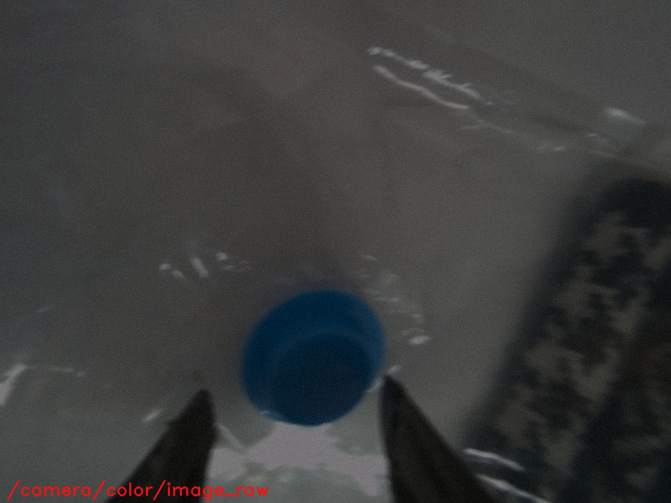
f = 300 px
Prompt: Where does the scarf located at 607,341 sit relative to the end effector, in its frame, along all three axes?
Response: Right 114 millimetres, up 6 millimetres, forward 18 millimetres.

